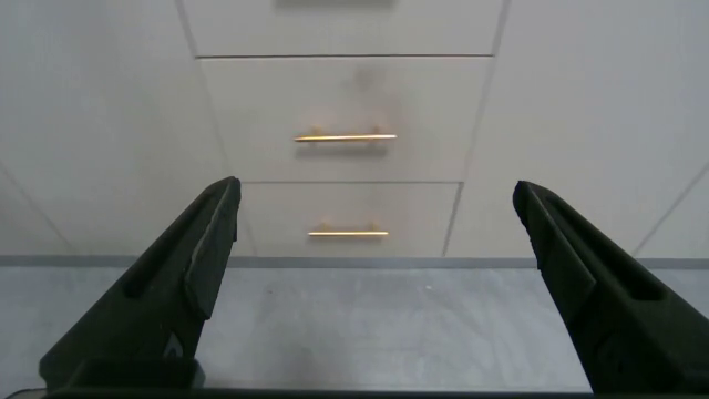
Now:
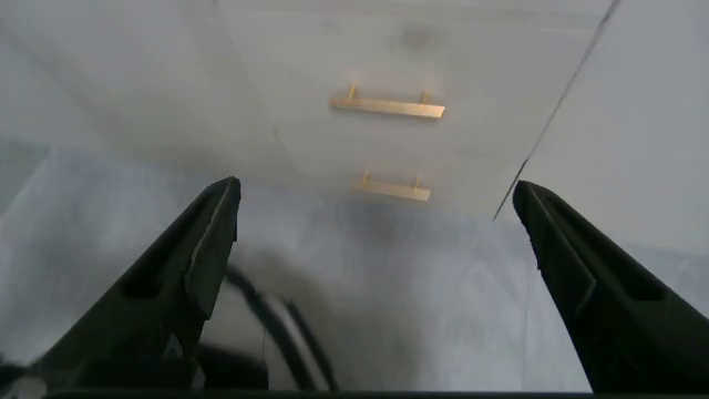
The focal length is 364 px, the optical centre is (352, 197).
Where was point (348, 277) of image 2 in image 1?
[313, 344]
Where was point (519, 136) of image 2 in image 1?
[452, 158]
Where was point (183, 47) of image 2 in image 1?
[158, 103]
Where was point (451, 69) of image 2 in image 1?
[395, 100]
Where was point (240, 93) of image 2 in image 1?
[207, 147]
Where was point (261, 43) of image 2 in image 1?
[236, 92]
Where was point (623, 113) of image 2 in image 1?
[520, 125]
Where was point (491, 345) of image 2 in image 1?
[469, 382]
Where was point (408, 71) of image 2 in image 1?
[361, 106]
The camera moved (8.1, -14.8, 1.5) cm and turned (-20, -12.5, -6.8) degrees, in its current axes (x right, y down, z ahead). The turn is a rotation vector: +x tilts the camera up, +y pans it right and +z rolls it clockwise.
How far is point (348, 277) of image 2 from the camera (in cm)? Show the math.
Match in image 1: (313, 344)
Lens distortion: small
Corrected for the turn = (313, 344) rotated by (20, 12.5, 6.8) degrees = (385, 209)
Shift in y = 209 - 277 = -68 px
Pixels from centre = 209 - 197 = 12 px
Depth = (focal length · move down - pixels from centre · move ahead) / shift = (364 · (-14.8) - 12 · 1.5) / (-68) = (-5387.2 - 18) / (-68) = -5405.2 / (-68) = 79.5 cm
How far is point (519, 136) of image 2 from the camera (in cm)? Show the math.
Match in image 1: (452, 158)
Lens distortion: small
Corrected for the turn = (452, 158) rotated by (20, 12.5, 6.8) degrees = (575, 28)
Shift in y = 28 - 136 = -108 px
Pixels from centre = 28 - 197 = -169 px
Depth = (focal length · move down - pixels from centre · move ahead) / shift = (364 · (-14.8) - (-169) · 1.5) / (-108) = (-5387.2 - (-253.5)) / (-108) = -5133.7 / (-108) = 47.5 cm
